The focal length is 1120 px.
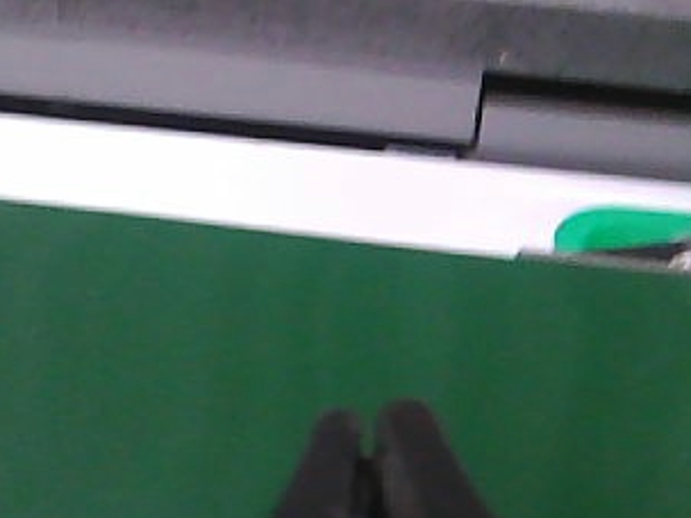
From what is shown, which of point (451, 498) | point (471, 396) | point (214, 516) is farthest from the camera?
point (471, 396)

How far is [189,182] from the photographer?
570mm

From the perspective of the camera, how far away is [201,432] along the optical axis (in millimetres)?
330

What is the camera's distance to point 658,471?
1.071ft

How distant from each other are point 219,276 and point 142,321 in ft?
0.113

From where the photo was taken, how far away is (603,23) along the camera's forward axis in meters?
0.546

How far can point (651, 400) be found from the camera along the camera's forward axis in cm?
35.1

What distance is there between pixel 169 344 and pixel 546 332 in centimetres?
12.4

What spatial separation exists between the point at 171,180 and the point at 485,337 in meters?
0.250

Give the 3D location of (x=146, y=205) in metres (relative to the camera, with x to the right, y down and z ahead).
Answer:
(-0.098, -0.026, 0.551)

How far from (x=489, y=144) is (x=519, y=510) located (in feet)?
1.054

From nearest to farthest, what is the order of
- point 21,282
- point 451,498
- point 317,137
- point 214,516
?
1. point 451,498
2. point 214,516
3. point 21,282
4. point 317,137

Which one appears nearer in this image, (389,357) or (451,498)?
(451,498)

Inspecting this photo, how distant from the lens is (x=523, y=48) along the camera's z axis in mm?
559

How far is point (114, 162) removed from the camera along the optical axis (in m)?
0.582

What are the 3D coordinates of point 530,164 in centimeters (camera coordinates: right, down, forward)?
(10.1, -5.2, 60.8)

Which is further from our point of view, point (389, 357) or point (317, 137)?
point (317, 137)

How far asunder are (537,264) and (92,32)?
0.292 m

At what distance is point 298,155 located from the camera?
0.599 metres

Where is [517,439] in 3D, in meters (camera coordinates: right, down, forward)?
(0.051, 0.053, 0.334)

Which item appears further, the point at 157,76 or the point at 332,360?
the point at 157,76

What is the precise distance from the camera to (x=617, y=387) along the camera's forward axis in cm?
35.5
